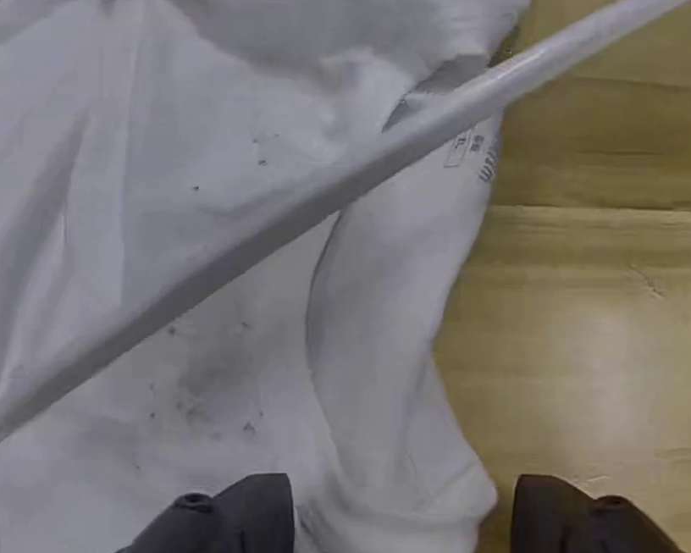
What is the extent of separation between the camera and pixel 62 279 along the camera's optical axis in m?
0.162

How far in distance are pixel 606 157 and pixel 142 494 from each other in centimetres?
18.4

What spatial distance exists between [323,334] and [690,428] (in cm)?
10.7

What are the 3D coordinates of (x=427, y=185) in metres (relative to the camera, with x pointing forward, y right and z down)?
(0.144, 0.025, -0.028)

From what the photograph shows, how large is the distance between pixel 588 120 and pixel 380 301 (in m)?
0.103

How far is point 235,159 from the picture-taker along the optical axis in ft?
0.553

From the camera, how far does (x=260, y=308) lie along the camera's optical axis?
0.140 metres

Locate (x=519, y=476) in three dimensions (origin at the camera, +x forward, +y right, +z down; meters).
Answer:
(0.108, 0.042, 0.050)

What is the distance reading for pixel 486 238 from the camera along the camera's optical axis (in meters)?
0.143

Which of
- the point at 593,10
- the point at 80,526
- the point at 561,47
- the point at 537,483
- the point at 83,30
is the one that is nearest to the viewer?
the point at 561,47

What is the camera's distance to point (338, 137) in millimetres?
164

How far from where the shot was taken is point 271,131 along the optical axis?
0.172m

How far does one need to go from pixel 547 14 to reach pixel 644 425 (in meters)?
0.176

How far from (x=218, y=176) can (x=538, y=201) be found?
11.0cm

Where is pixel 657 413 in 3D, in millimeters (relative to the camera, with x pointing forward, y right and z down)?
(109, 84, 38)

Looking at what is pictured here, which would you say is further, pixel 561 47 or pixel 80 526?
pixel 80 526

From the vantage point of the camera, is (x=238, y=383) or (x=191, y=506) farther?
(x=238, y=383)

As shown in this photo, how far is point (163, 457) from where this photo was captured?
0.422 feet

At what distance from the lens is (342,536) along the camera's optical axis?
11.0cm

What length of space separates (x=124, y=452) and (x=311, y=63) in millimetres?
157

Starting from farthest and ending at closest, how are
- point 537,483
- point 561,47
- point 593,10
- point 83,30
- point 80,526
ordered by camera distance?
point 83,30, point 593,10, point 80,526, point 537,483, point 561,47

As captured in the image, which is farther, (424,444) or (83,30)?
(83,30)

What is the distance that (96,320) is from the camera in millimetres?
147
